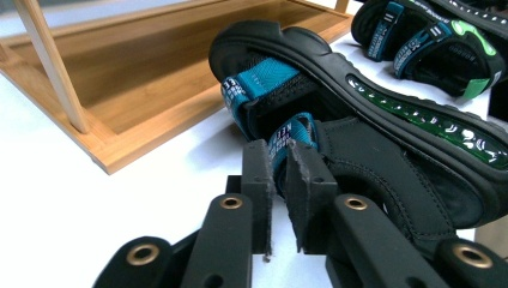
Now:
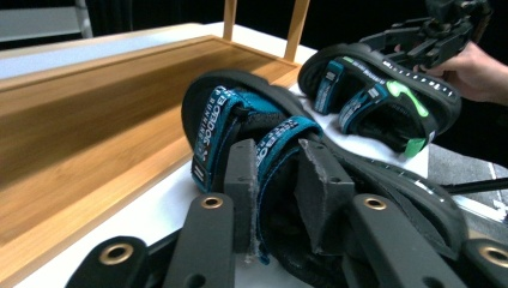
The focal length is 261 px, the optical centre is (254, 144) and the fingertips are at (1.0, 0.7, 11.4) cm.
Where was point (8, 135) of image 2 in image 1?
[96, 64]
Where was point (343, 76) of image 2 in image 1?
[403, 16]
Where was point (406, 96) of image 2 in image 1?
[473, 35]
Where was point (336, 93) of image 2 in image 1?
[392, 35]
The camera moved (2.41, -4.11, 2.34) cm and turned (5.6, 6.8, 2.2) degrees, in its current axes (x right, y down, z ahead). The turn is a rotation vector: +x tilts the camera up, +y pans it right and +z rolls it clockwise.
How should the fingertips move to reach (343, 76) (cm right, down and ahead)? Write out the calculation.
Match in image 1: (403, 16)
Lens distortion: small
Corrected for the turn = (403, 16) rotated by (-5.6, -6.8, -2.2) degrees = (355, 48)
Parallax in y = 48 − 76 = -28 px
Pixels from centre = 48 − 144 = -96 px
Depth = (focal length × move down − pixels from centre × move ahead) ÷ parallax = (261 × (-4.11) − (-96) × 2.34) ÷ (-28) = (-1072.71 − (-224.64)) ÷ (-28) = -848.07 ÷ (-28) = 30.3 cm
Right of the camera = (x − centre x) × depth ÷ focal length = (343 − 254) × 30.3 ÷ 261 = 10.3 cm
Down from the camera = (y − centre y) × depth ÷ focal length = (76 − 144) × 30.3 ÷ 261 = -7.9 cm
Offset = (right, down, depth) − fingertips = (10.3, -7.9, 30.3) − (1.0, 0.7, 11.4) = (9.3, -8.6, 18.9) cm
If I closed now, would that point be between the fingertips? no
